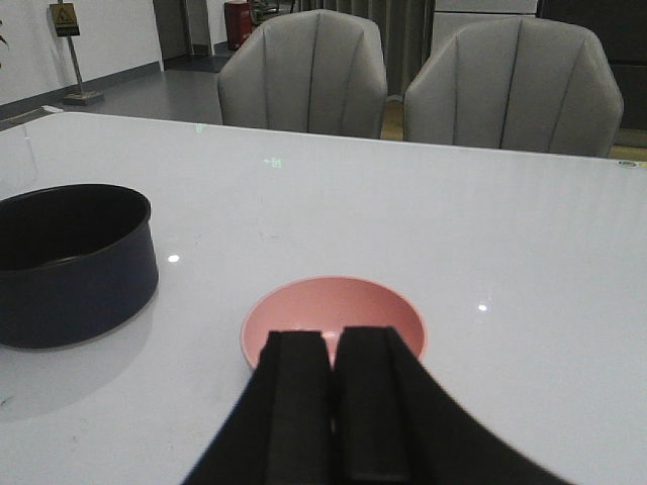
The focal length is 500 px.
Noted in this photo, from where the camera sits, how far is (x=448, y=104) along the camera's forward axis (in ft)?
4.067

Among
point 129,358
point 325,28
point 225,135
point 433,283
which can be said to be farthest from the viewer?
point 325,28

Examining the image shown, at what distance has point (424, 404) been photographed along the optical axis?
83 millimetres

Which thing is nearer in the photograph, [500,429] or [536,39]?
[500,429]

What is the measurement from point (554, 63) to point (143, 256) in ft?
3.559

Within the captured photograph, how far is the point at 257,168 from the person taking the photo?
80.2 cm

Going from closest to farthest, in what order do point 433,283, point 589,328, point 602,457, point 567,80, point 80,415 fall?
point 602,457, point 80,415, point 589,328, point 433,283, point 567,80

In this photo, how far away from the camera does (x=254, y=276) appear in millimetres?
529

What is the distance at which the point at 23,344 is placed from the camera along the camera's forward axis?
427 millimetres

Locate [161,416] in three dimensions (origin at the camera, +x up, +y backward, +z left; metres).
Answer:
(-0.136, -0.368, 0.117)

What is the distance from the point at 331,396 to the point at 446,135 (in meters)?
1.235

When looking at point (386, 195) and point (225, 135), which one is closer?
point (386, 195)

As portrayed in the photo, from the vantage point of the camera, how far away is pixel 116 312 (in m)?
0.448

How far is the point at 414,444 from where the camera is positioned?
76 mm

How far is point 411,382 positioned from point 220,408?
1.036 ft

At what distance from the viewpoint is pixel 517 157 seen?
0.832 metres

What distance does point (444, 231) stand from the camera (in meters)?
0.612

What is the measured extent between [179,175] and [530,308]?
543 mm

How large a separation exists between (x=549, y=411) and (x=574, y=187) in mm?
449

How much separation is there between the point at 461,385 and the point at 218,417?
18.7 centimetres

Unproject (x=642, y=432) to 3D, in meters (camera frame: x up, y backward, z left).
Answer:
(-0.142, -0.353, -0.227)

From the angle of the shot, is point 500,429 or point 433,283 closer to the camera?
point 500,429

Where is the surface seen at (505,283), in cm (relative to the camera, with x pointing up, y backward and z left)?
(-5.4, -51.4, -19.0)
